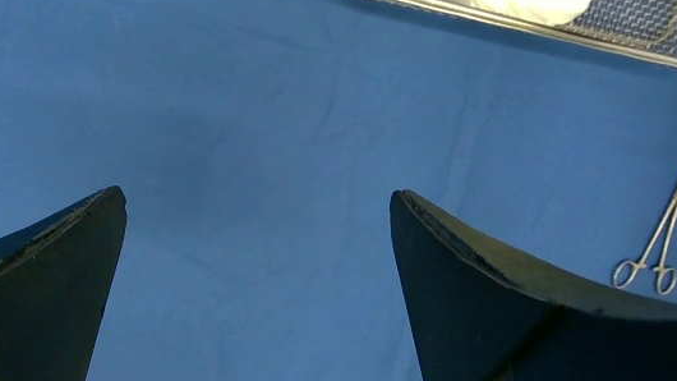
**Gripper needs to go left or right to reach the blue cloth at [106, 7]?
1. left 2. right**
1

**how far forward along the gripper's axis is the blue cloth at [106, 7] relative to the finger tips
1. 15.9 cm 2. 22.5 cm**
1

